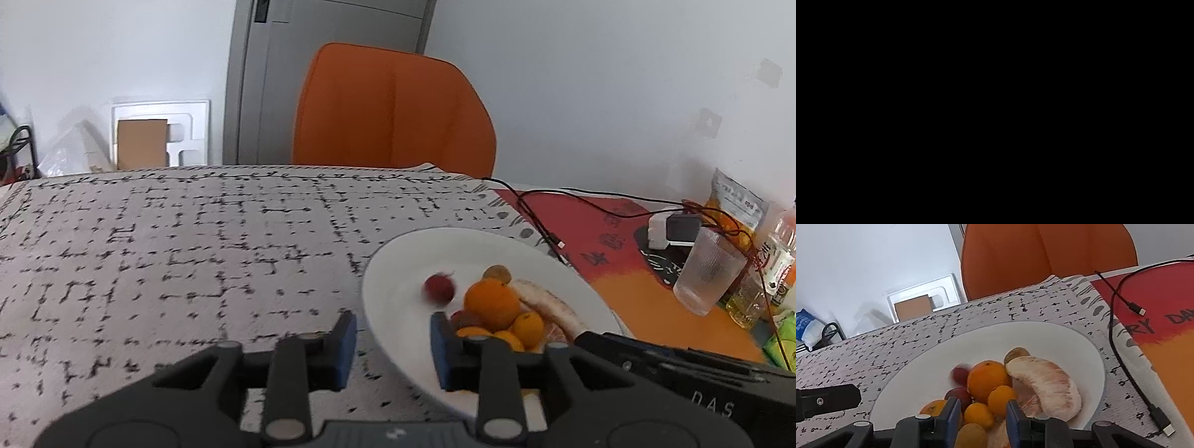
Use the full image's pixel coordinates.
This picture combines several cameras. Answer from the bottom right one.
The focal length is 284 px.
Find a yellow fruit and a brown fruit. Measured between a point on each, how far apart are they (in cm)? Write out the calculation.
Yellow fruit: at (971, 440), depth ~ 19.8 cm
Brown fruit: at (1015, 354), depth ~ 26.9 cm
Difference in the image plane ~ 7.1 cm
Depth difference = 26.9 - 19.8 = 7.1 cm
Straight-line distance = sqrt(difference in the image plane**2 + depth difference**2) = sqrt(7.1**2 + 7.1**2) = 10.0 cm
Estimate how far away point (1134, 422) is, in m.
0.186
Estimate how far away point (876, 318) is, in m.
1.782
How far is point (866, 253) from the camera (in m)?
1.674
